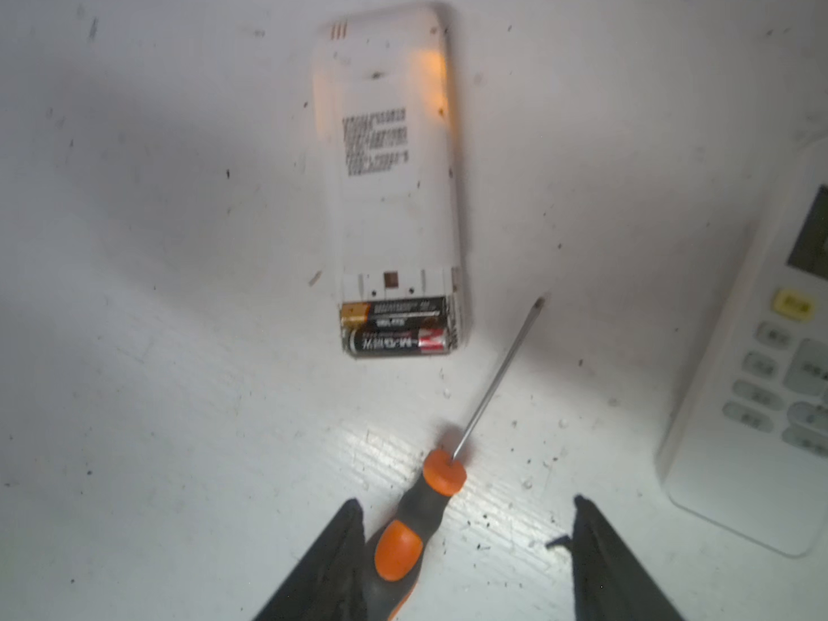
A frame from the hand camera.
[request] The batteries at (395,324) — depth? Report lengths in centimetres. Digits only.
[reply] 15.3
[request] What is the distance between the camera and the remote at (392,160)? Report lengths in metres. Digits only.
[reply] 0.143
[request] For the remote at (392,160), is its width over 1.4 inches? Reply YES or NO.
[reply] YES
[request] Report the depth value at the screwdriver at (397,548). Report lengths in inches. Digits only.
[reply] 5.8
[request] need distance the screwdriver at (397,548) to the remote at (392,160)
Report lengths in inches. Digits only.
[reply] 5.5
